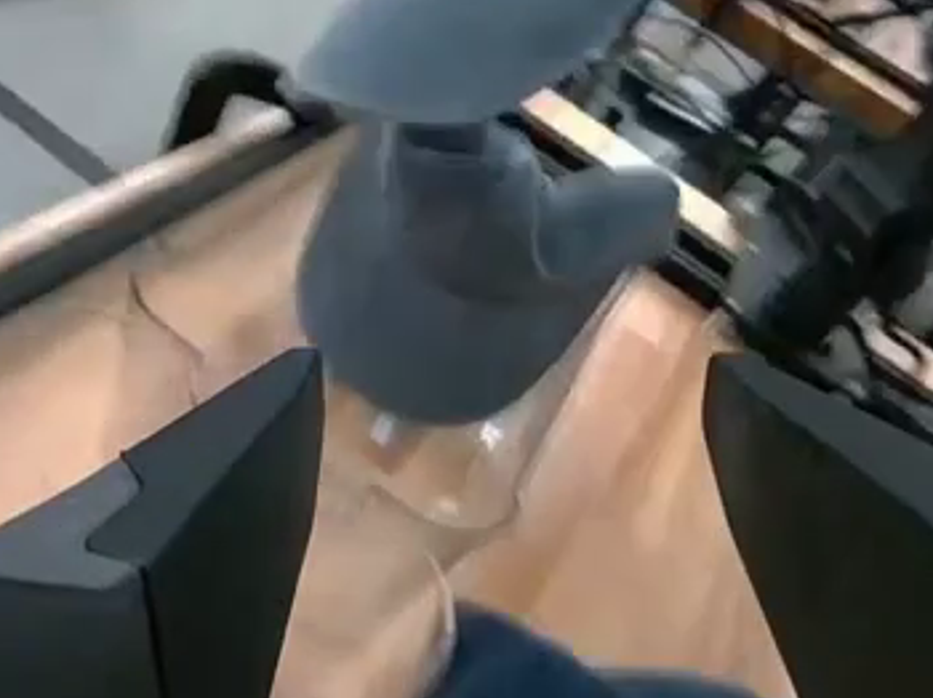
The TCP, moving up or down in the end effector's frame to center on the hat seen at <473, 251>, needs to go 3.2 inches down.
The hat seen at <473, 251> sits 11.2 inches from the gripper's fingertips.
